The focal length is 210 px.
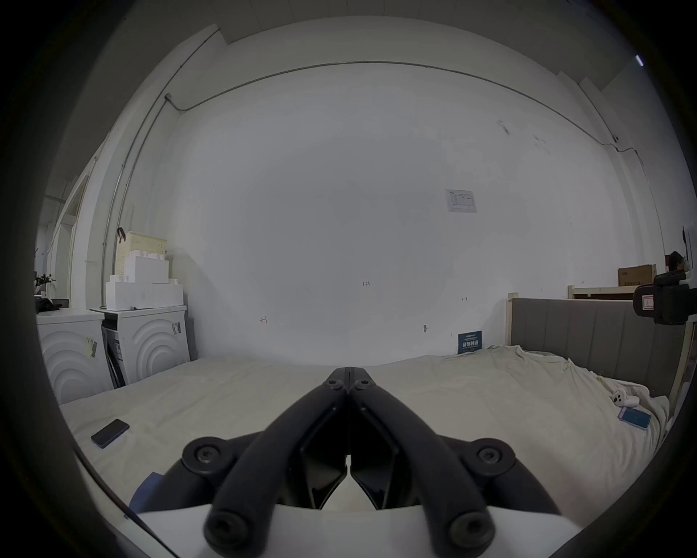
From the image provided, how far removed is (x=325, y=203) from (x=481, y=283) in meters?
1.118

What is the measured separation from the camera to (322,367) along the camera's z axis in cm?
109.5

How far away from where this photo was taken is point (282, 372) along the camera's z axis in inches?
38.20

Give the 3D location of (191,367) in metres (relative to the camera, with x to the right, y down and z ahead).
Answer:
(-0.889, 0.494, 0.865)

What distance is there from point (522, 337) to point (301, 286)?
4.436ft

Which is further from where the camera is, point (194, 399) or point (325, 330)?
point (325, 330)

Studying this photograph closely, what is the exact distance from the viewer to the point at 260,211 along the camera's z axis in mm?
1239

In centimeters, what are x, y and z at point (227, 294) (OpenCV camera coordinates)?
(-81.8, 10.2, 122.8)

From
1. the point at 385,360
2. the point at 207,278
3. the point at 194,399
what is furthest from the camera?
the point at 207,278

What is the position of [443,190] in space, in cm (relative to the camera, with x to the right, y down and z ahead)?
(61.7, -58.6, 118.2)

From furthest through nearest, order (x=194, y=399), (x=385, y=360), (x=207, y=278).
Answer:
(x=207, y=278), (x=385, y=360), (x=194, y=399)

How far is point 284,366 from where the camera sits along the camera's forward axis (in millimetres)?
1069

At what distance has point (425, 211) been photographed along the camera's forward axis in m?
1.183

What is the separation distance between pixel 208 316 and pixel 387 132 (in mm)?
1837

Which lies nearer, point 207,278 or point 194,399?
point 194,399

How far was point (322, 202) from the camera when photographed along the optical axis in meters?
1.217

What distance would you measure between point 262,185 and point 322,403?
1.487 meters

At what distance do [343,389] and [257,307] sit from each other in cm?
126.6

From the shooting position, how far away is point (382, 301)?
1171 millimetres

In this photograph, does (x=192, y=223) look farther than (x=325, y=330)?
Yes

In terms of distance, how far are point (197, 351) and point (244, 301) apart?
2.021 ft

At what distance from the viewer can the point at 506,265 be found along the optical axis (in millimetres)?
1134

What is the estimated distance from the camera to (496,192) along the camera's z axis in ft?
3.798
